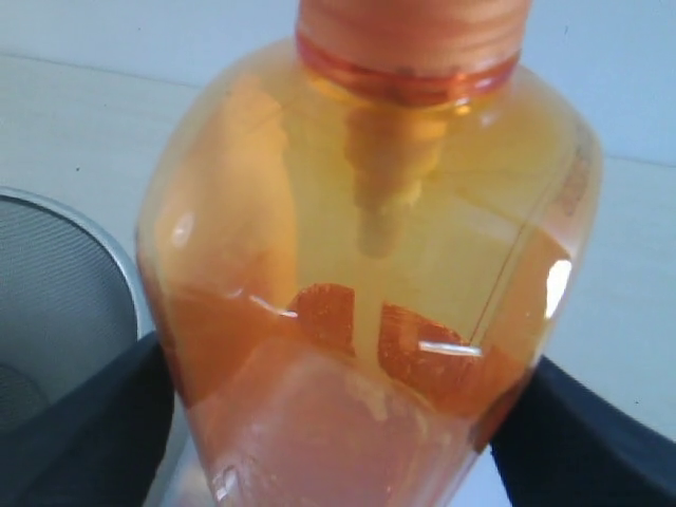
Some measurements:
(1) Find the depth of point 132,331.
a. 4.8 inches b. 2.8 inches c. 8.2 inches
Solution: c.
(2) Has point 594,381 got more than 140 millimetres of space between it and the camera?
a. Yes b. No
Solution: a.
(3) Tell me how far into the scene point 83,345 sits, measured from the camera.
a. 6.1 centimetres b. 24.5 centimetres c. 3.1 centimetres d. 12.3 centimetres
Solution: b.
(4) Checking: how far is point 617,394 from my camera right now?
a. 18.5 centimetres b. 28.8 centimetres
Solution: b.
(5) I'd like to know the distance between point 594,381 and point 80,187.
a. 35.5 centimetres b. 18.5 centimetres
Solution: a.
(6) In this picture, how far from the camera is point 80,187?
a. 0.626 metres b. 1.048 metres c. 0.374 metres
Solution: c.
